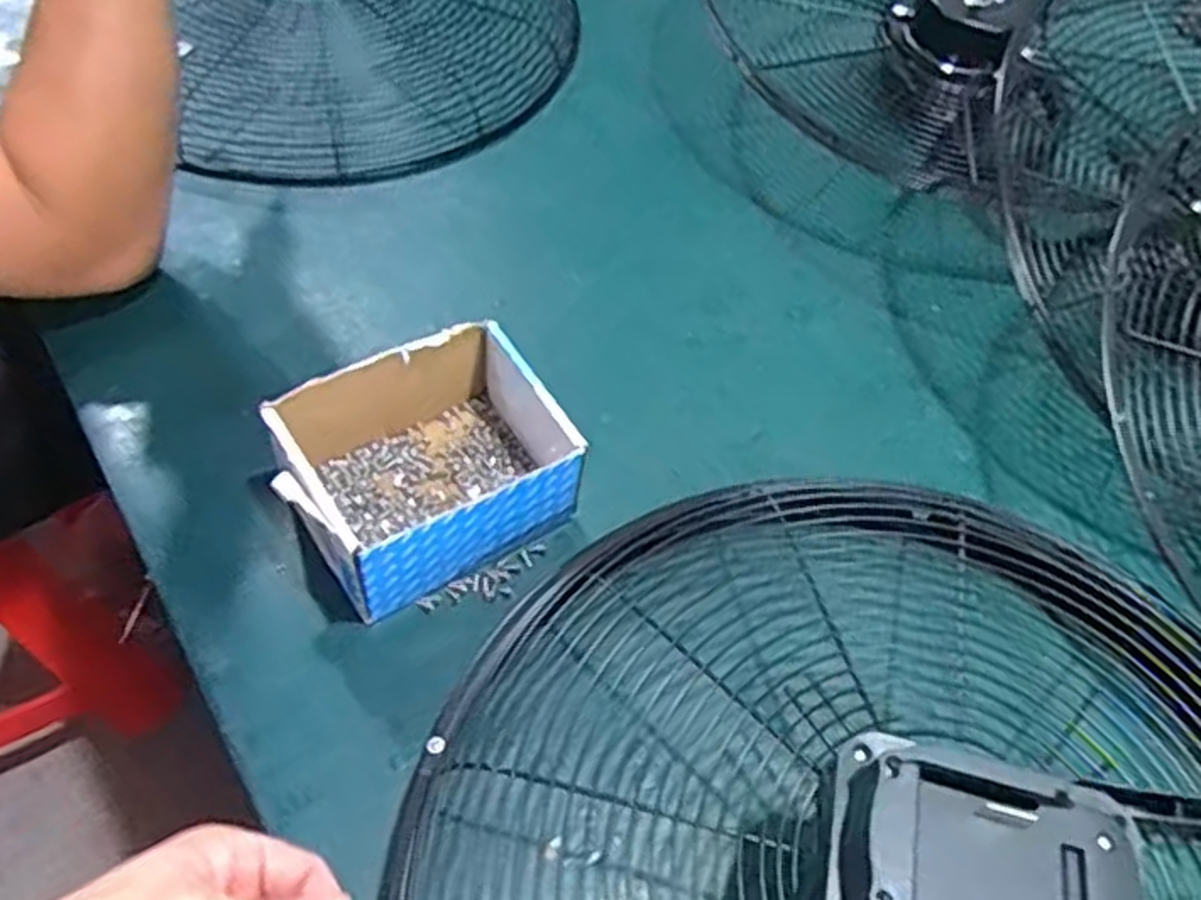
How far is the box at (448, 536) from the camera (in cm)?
51.8
